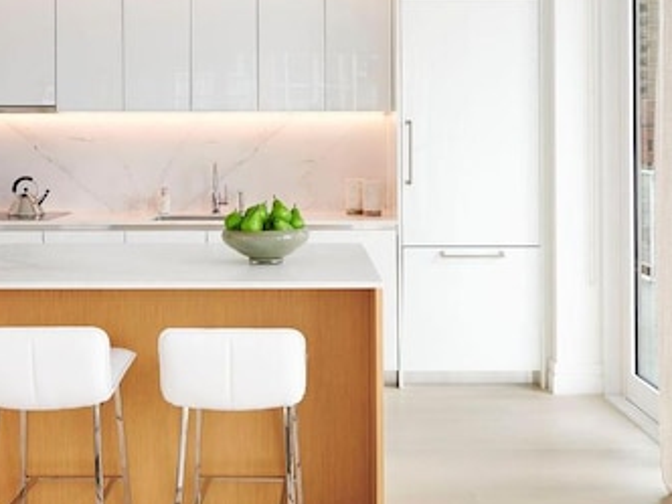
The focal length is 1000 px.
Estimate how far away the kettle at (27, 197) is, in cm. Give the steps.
Edge pixels: (29, 175), (29, 219)
Physical span ≈ 25.2 cm
Span in the image = 219 - 175 = 44 px
Distance from the camera = focal length × physical span / span in the image = 1000 × 25.2 / 44 = 572.7 cm
